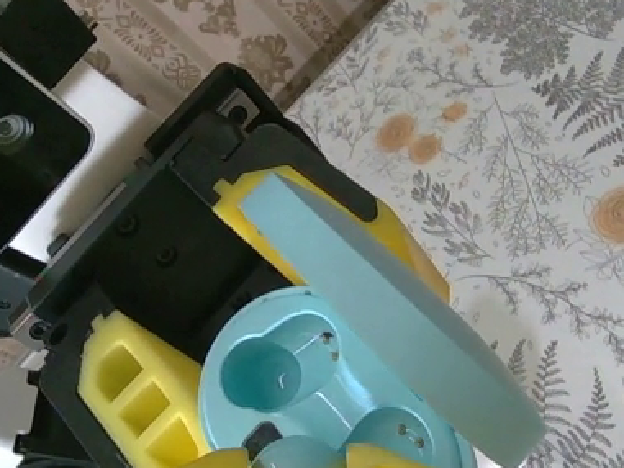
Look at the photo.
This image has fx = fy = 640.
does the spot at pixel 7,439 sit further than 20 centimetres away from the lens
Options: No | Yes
Yes
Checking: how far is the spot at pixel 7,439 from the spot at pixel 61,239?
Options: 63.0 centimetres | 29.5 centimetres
29.5 centimetres
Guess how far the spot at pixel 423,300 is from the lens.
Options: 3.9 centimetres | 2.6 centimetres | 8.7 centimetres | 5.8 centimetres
8.7 centimetres
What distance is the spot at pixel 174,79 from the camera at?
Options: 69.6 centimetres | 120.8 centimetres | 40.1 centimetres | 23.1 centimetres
69.6 centimetres
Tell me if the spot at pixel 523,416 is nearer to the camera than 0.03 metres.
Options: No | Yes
No
